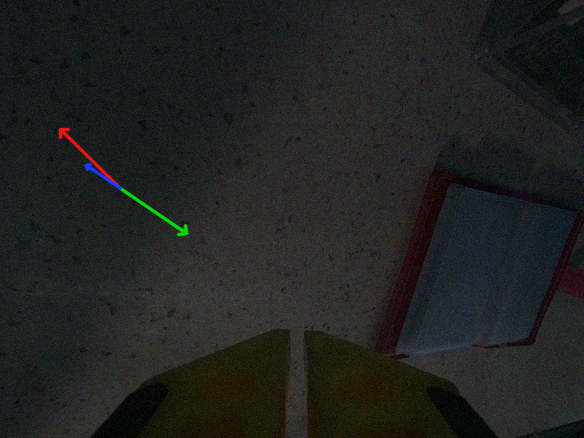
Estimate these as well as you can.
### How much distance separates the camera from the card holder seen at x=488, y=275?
About 20 centimeters.

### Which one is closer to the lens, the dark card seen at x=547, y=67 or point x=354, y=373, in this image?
Point x=354, y=373.

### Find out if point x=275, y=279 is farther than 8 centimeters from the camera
Yes.

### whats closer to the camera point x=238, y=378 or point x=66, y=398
Point x=238, y=378.

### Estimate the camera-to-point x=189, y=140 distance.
About 12 centimeters.

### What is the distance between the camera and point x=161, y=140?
About 12 centimeters.

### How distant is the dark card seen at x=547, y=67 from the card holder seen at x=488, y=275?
About 11 centimeters.

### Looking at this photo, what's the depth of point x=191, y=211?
About 13 centimeters.

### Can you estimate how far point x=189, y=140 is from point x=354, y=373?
About 9 centimeters.

